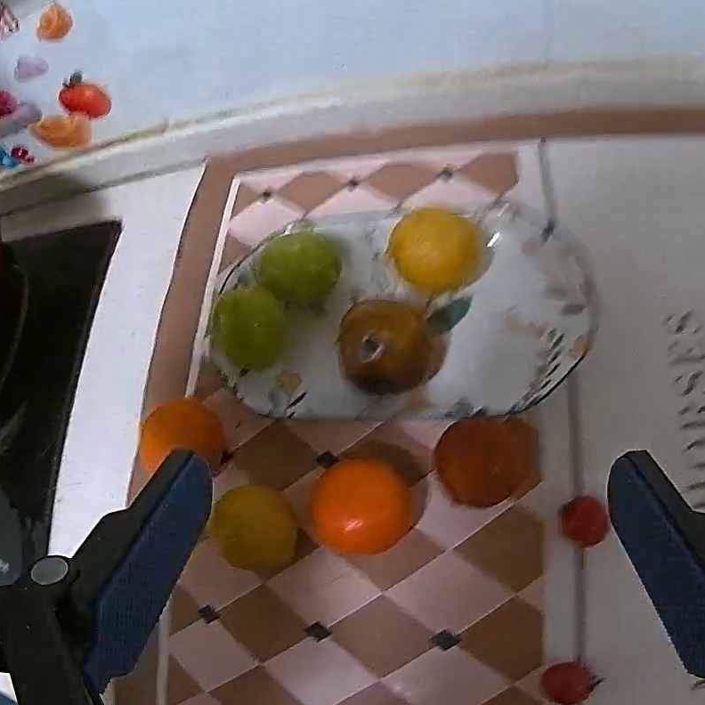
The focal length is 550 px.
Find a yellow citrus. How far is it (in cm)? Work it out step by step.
Position in the image: (433, 245)
Endpoints: (393, 261), (482, 237)
Apparent size = √((482 − 393)² + (261 − 237)²) = 92 px
Actual size ≈ 6.1 cm
Distance from the camera = focal length × actual size / apparent size = 550 × 6.1 / 92 = 36.5 cm
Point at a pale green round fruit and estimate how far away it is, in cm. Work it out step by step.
Position in the image: (300, 265)
Endpoints: (257, 268), (341, 268)
Apparent size = 341 − 257 = 84 px
Actual size ≈ 6.1 cm
Distance from the camera = focal length × actual size / apparent size = 550 × 6.1 / 84 = 39.9 cm
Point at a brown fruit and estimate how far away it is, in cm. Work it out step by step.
Position in the image: (389, 353)
Endpoints: (391, 300), (391, 394)
Apparent size = 394 − 300 = 94 px
Actual size ≈ 5.7 cm
Distance from the camera = focal length × actual size / apparent size = 550 × 5.7 / 94 = 33.4 cm
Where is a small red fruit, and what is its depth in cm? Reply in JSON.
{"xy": [581, 518], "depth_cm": 29.5}
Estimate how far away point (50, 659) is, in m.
0.051
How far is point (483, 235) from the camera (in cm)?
40.4
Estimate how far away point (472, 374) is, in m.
0.365
